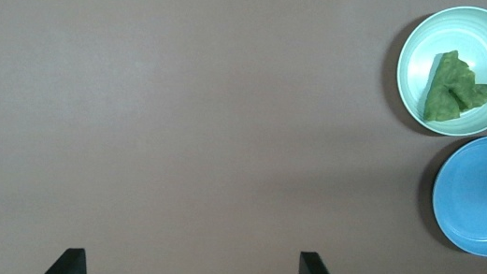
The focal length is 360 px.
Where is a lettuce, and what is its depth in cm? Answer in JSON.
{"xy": [451, 86], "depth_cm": 56.0}
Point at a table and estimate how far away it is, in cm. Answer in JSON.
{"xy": [192, 264], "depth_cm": 60.9}
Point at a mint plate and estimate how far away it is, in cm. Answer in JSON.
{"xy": [409, 62], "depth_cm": 57.4}
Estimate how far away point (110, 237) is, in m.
0.606
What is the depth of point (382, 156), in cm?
59.3
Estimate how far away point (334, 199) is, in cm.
59.9
